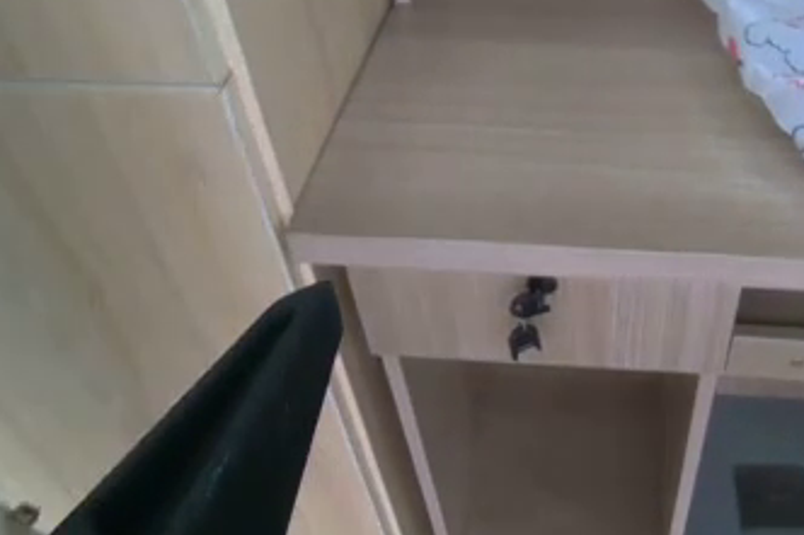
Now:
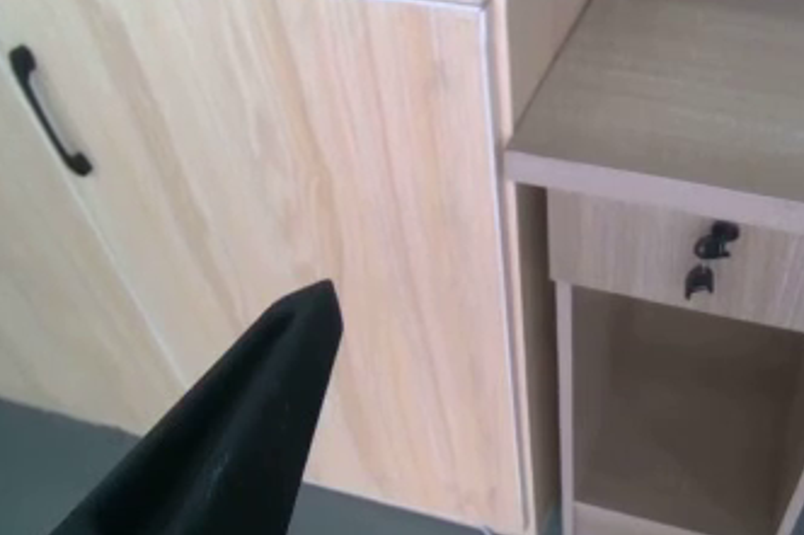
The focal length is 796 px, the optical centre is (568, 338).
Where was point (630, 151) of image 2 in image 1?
[426, 215]
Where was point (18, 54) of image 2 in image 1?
out of view
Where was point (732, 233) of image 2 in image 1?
[549, 286]
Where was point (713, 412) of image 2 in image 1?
[587, 438]
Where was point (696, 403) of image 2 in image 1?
[569, 431]
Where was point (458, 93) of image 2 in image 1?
[218, 181]
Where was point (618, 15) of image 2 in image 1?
[404, 60]
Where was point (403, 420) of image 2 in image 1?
hidden
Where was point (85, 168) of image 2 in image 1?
out of view
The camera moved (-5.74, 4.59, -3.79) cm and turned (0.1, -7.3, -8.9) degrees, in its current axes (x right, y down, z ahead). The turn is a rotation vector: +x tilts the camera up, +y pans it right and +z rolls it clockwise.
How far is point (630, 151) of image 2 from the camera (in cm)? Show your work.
In image 1: (426, 215)
Lens distortion: small
With the camera's turn undone = (426, 215) rotated by (-0.1, 7.3, 8.9) degrees = (549, 206)
Disparity in x = 549 - 630 = -81 px
Pixels from centre = 549 - 568 = -19 px
Depth = (focal length * move right - pixels from centre * move ahead) / disparity = (796 * (-5.74) - (-19) * (-3.79)) / (-81) = (-4569.04 - 72.01) / (-81) = -4641.05 / (-81) = 57.3 cm
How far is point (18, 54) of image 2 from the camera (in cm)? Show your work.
In image 1: out of view, so can't triangulate
Depth: about 59.6 cm
